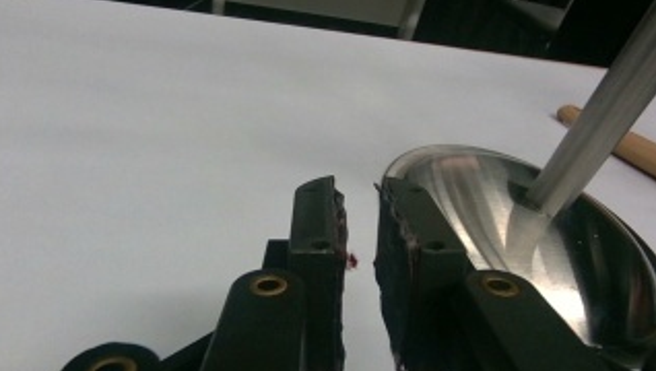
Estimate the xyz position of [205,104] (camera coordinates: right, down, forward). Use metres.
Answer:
(-0.068, -0.045, 0.249)

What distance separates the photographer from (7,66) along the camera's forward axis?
0.230 meters

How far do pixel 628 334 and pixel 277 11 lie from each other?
1654 mm

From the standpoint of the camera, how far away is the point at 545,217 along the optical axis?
23.3 cm

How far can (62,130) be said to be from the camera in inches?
7.90

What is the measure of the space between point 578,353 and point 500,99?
1.105 feet

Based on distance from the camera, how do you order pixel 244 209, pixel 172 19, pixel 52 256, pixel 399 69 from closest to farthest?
1. pixel 52 256
2. pixel 244 209
3. pixel 172 19
4. pixel 399 69

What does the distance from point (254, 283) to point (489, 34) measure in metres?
2.226

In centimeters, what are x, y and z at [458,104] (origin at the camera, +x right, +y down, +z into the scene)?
(9.7, -6.0, 33.6)

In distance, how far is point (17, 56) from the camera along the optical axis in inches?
9.45

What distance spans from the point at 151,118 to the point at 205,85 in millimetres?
50

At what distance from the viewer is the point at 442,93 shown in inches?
13.58

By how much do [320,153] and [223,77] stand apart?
0.296 feet

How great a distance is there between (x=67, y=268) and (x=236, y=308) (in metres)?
0.108

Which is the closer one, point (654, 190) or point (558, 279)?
point (558, 279)

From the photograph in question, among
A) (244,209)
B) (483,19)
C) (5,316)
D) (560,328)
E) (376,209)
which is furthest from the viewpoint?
(483,19)

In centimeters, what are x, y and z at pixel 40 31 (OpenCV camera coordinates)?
(-17.5, -9.3, 26.9)

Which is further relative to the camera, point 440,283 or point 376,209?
point 376,209

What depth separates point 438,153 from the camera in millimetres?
261

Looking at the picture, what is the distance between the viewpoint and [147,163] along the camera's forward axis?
19.7cm

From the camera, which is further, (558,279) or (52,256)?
(558,279)

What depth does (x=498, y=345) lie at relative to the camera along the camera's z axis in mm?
60

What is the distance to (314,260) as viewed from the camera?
0.252 feet
